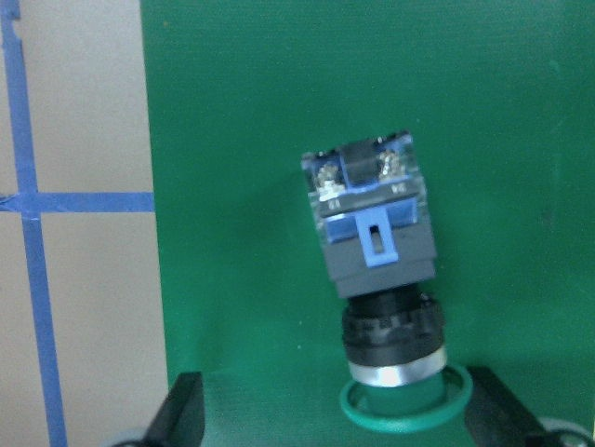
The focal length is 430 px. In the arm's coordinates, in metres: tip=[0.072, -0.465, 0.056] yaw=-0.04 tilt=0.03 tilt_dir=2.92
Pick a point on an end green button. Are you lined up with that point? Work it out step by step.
End green button: pixel (376, 241)
Going straight down, the gripper lands at: (331, 379)
Offset right in the image ~ 0.012 m
Offset up in the image ~ 0.056 m
Image right, in the arm's axes = (cos(yaw), sin(yaw)) = (cos(-0.04), sin(-0.04)) = (0.999, -0.040)
Image up, in the arm's axes = (-sin(yaw), cos(yaw)) = (0.040, 0.999)
Move = offset right * image right + offset up * image up = 0.012 * (0.999, -0.040) + 0.056 * (0.040, 0.999) = (0.014, 0.055) m
New position = tip + move = (0.072, -0.465) + (0.014, 0.055) = (0.086, -0.410) m
Length of the move = sqrt(0.014**2 + 0.055**2) = 0.057 m
Lined up (within 0.02 m)? 0.057 >= 0.02, so no
